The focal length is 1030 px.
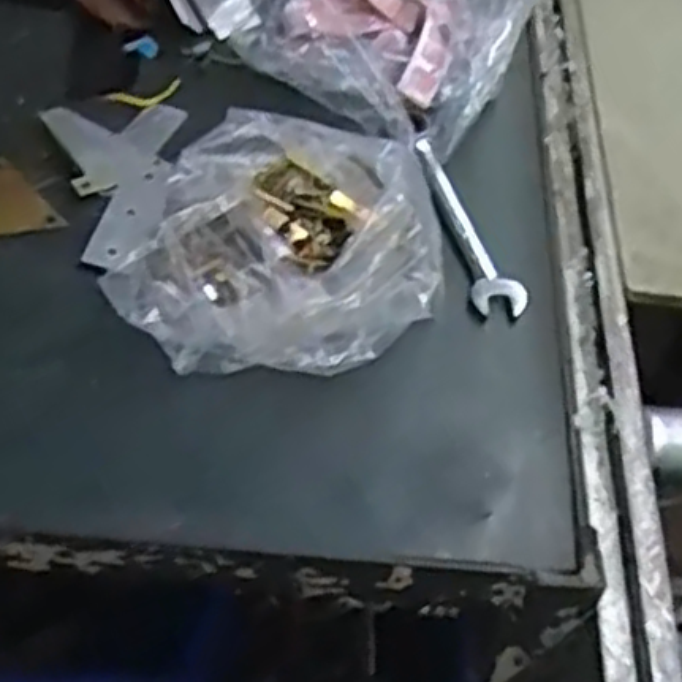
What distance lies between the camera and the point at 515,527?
0.537m

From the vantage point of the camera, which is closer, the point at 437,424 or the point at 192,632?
the point at 437,424

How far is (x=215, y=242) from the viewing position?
0.628m

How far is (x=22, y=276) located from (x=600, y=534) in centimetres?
37.4

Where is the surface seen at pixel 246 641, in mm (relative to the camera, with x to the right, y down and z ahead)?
(-76, 241, 848)

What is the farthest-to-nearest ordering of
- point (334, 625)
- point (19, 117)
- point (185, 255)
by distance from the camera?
1. point (334, 625)
2. point (19, 117)
3. point (185, 255)

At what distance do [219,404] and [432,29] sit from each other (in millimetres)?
325

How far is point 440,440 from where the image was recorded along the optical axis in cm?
57.6

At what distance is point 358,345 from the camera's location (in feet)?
1.886

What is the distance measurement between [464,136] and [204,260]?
21.8 centimetres

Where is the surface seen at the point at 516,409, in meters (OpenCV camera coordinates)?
(0.101, 0.039, 0.594)

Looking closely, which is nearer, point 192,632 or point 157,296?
point 157,296

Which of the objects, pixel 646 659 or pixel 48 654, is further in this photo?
pixel 48 654

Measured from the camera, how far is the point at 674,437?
0.625 m

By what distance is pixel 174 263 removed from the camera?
2.013 feet

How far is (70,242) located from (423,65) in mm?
272

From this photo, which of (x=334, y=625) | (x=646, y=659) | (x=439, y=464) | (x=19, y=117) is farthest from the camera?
(x=334, y=625)

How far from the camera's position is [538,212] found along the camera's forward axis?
0.709 metres

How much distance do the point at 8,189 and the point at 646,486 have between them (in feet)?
1.431

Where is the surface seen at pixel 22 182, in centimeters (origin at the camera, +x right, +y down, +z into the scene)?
(-20.7, -10.3, 67.8)

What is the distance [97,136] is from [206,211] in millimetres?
140

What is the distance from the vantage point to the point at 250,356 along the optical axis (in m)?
0.586

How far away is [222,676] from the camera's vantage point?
851 mm
